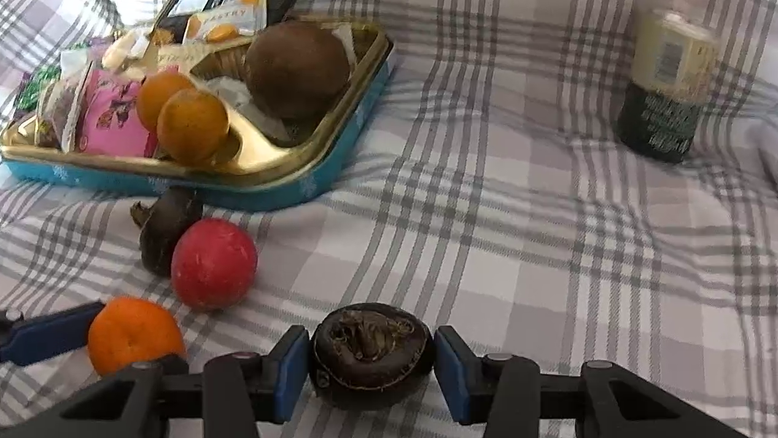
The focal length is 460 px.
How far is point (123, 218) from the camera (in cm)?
23.8
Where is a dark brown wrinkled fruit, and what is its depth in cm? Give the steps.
Location: (371, 356)
Edge pixels: (372, 303), (372, 409)
Size in pixels = 409 - 303 = 106 px
Actual size ≈ 3.1 cm
Depth = focal length * actual size / size in pixels = 460 * 3.1 / 106 = 13.5 cm
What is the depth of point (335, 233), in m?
0.23
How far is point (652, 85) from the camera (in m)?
0.24
